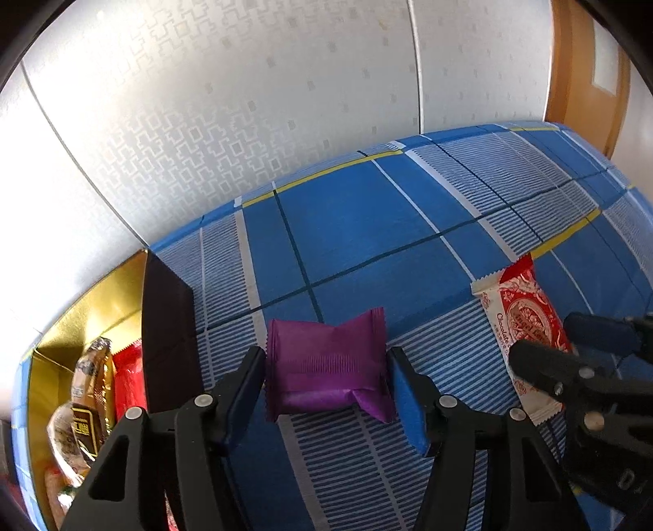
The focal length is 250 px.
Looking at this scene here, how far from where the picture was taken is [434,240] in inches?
6.17

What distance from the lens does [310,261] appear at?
169 mm

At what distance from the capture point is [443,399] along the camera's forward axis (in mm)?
72

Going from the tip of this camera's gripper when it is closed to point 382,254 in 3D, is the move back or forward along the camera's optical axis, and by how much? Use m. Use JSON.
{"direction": "forward", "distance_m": 0.029}

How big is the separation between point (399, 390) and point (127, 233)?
0.331 metres

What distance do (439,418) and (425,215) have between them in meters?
0.143

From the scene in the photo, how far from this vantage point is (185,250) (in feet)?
0.675

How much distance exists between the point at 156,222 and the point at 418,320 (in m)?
0.297

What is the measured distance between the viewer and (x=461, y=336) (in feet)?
0.397

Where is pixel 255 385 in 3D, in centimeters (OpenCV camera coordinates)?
(-2.9, 4.2, 9.6)

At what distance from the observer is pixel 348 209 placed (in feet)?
0.615

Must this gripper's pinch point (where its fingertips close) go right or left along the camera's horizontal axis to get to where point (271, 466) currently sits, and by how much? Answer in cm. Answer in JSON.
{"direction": "left", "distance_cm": 2.8}

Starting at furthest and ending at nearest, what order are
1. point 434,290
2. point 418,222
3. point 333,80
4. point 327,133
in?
point 327,133
point 333,80
point 418,222
point 434,290

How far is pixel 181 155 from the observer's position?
0.668 feet

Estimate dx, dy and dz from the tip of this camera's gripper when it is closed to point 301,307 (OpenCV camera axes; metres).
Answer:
(-0.014, -0.021, 0.022)

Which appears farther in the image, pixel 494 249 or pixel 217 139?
pixel 217 139

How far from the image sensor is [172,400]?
0.319 feet

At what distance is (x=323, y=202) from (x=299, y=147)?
105mm

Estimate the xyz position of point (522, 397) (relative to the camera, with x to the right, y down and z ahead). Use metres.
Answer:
(0.103, 0.059, 0.090)

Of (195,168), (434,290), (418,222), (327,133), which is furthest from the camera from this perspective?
(327,133)

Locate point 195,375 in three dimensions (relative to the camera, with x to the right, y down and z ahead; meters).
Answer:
(-0.079, 0.056, 0.131)

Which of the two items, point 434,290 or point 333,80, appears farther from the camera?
point 333,80

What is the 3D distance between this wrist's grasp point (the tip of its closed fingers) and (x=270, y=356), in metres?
0.032

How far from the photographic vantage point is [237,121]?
201 mm

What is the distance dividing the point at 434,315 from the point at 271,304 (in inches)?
3.93

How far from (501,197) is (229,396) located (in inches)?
9.08

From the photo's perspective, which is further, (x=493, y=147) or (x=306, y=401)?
(x=493, y=147)
